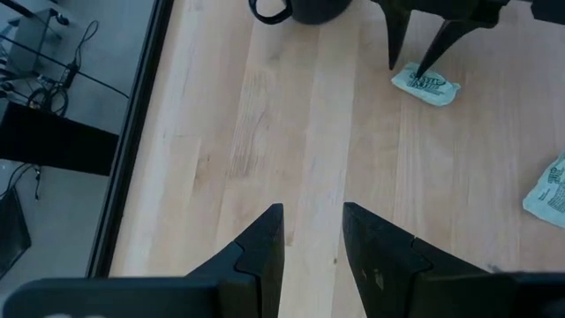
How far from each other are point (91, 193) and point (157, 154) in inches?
68.00

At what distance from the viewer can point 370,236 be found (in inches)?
3.11

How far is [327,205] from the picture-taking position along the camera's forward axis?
28.8 cm

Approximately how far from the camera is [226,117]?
1.197 feet

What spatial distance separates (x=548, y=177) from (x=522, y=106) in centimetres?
6.4

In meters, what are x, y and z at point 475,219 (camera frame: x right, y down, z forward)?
(0.159, 0.048, 0.236)

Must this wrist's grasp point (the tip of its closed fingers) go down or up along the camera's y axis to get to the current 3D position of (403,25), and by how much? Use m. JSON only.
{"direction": "up", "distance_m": 0.132}

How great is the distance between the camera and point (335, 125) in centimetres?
30.5

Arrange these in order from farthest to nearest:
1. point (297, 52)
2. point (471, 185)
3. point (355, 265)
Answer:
point (297, 52) > point (471, 185) > point (355, 265)

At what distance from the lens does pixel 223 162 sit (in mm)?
350

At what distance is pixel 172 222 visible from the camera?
35.9 cm

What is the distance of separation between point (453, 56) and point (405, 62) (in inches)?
1.68

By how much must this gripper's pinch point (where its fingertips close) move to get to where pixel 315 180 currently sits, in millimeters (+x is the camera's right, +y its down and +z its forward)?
(22, 0, 190)

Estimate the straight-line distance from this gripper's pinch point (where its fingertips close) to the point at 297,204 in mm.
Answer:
192

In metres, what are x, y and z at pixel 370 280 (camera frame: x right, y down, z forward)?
(0.024, 0.034, 0.081)

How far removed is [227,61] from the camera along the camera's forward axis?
0.39 m

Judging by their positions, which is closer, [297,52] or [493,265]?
[493,265]

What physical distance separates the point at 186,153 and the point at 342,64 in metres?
0.22

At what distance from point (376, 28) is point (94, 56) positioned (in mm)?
2581

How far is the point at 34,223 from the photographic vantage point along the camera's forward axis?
1.93 metres

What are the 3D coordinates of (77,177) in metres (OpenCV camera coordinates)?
(-1.367, 0.103, 1.862)

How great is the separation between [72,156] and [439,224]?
5.214 ft

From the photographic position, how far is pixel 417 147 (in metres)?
0.27

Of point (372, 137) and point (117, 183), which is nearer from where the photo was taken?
point (372, 137)

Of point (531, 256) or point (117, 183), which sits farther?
point (117, 183)

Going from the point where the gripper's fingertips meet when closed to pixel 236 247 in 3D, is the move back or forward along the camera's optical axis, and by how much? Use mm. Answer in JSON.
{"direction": "back", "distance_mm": 39}

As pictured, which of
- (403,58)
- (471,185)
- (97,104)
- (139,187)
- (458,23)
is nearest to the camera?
(458,23)
